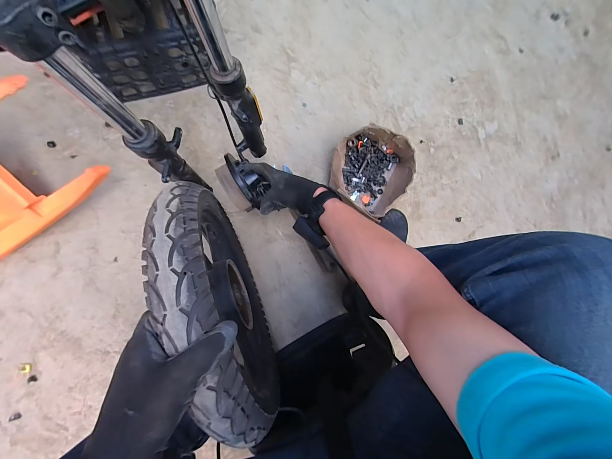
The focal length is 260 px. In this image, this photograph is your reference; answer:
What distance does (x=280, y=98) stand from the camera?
0.655 m

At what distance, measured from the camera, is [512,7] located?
0.770 metres

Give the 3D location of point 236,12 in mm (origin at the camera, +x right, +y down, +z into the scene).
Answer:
(-174, -540, 654)

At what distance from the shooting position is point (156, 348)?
0.777ft

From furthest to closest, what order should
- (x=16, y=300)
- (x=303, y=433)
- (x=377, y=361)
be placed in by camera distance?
(x=16, y=300) > (x=377, y=361) > (x=303, y=433)

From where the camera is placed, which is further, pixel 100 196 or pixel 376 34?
pixel 376 34

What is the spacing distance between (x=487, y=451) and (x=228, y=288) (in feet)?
1.039

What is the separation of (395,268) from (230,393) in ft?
0.715

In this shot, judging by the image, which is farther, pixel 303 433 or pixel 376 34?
pixel 376 34

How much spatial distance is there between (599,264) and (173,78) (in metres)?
0.759

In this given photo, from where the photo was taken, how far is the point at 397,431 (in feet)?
1.010

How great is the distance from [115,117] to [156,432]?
0.302 meters

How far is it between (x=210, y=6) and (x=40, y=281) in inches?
26.21

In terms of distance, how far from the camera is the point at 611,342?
7.49 inches

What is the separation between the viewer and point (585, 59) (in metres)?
0.797

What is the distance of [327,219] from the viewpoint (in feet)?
1.319

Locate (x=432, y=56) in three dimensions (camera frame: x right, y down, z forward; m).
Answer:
(0.345, -0.471, 0.715)

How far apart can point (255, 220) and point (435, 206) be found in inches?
18.66

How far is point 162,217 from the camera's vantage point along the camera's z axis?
28.5cm

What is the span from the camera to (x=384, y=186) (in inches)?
26.70

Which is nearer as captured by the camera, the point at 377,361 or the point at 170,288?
the point at 170,288

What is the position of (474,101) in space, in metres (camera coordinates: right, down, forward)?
(0.468, -0.355, 0.727)

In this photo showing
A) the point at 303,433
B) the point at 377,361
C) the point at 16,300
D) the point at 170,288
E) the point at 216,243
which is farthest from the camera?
the point at 16,300
